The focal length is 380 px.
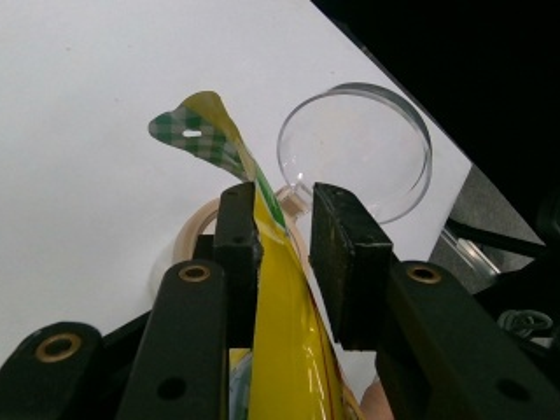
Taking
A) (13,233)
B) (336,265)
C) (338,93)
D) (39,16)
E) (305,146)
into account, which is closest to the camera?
(336,265)

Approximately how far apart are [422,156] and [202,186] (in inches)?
7.38

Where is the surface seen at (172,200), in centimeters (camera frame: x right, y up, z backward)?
(-8.7, 0.8, -30.1)

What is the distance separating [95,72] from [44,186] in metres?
0.11

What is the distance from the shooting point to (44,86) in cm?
28.2

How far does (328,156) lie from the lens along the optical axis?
0.694 ft

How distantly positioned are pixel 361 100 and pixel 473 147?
3.969 ft

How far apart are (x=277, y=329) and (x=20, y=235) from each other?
0.24 m

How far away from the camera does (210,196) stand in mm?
319

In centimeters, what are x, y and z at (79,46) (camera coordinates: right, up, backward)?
(-17.0, 13.9, -30.6)

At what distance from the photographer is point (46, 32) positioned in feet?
0.97

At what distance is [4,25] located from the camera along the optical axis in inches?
11.12

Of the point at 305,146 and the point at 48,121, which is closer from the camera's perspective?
the point at 305,146

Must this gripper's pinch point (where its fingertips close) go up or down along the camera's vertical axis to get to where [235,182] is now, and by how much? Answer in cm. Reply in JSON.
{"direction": "up", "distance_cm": 2.6}

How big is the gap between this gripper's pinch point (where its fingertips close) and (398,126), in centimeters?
9.9

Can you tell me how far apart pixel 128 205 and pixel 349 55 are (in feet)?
1.07

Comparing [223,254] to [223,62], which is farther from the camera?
[223,62]

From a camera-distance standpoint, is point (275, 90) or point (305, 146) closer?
point (305, 146)

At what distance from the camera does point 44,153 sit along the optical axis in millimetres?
266

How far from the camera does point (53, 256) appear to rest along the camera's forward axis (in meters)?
0.25

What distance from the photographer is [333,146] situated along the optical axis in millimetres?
207

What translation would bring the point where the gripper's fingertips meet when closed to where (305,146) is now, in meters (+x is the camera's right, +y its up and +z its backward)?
(0.013, 0.037, -0.097)

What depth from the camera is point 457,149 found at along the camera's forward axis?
0.49 m

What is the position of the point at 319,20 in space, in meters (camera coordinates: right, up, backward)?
(0.047, 0.229, -0.462)

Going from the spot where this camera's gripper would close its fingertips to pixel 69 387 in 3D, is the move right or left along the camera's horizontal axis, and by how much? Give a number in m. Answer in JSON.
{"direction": "left", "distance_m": 0.029}

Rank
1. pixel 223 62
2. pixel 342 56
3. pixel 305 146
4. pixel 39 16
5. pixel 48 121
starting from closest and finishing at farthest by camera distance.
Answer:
pixel 305 146 < pixel 48 121 < pixel 39 16 < pixel 223 62 < pixel 342 56

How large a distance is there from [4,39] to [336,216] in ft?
1.07
